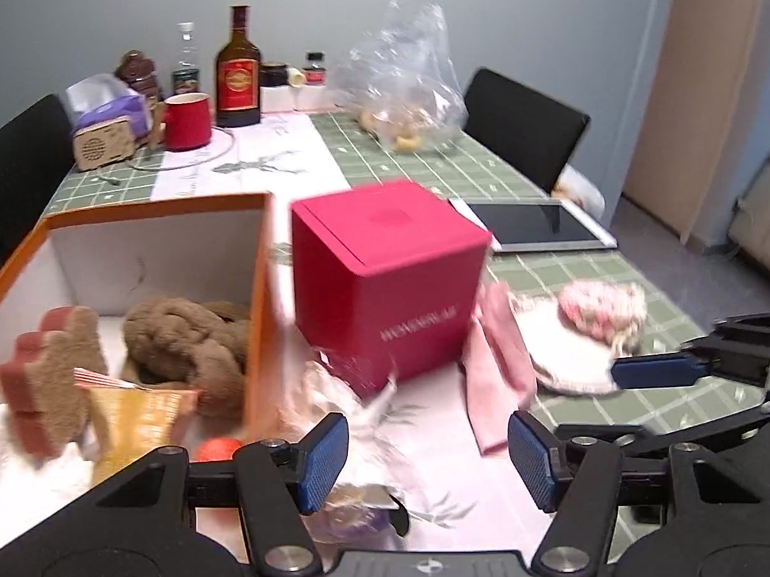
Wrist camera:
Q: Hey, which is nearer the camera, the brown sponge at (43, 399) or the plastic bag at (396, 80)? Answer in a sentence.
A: Weighing the brown sponge at (43, 399) against the plastic bag at (396, 80) for camera distance, the nearer is the brown sponge.
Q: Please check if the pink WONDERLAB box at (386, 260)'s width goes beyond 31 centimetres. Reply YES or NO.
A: NO
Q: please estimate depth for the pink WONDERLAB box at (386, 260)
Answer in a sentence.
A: From the viewpoint of this photo, the pink WONDERLAB box at (386, 260) is 29.6 centimetres away.
